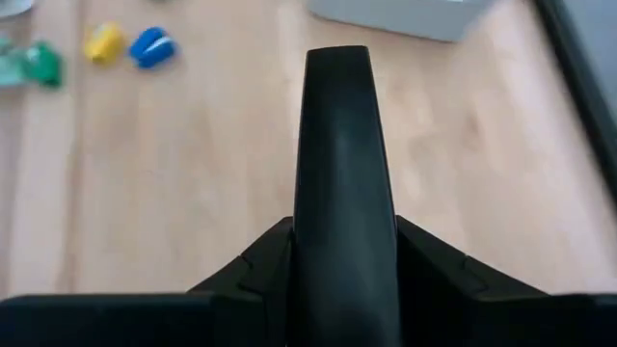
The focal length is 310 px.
Prompt: How far back from the lens is the black stapler near [343, 193]? In m, please. A rough figure will do. Tell me briefly.
Response: I'd estimate 0.10 meters.

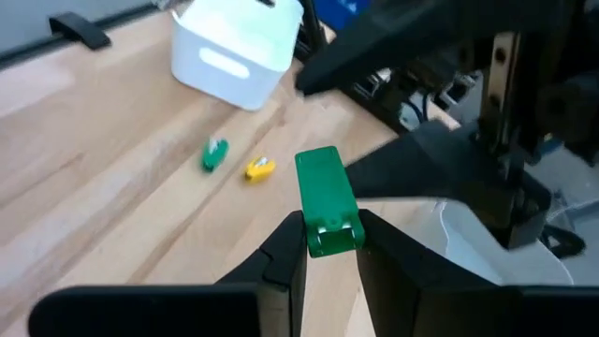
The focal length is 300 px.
Prompt: How far back from the lens is the small green stapler near [326, 202]? In m, please. A rough figure will do. Tell me briefly.
Response: I'd estimate 0.09 meters.

